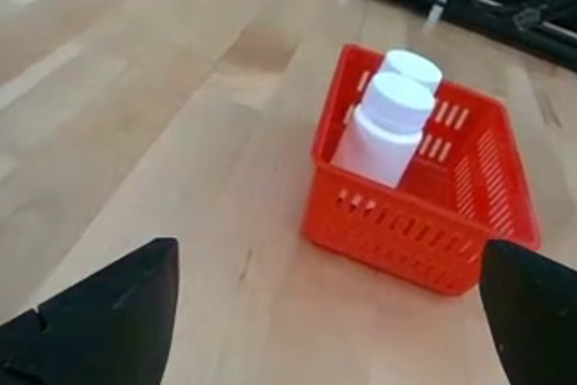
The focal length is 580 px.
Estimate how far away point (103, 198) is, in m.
0.29
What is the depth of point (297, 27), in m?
0.55
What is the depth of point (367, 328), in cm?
27.9
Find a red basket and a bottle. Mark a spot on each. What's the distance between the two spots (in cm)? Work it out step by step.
Red basket: at (412, 229), depth ≈ 28.3 cm
Bottle: at (381, 139), depth ≈ 30.7 cm
Gap in the image plane ≈ 4.6 cm
Depth gap = 30.7 − 28.3 = 2.4 cm
Distance = √(gap in the image plane² + depth gap²) = √(4.6² + 2.4²) = 5.2 cm
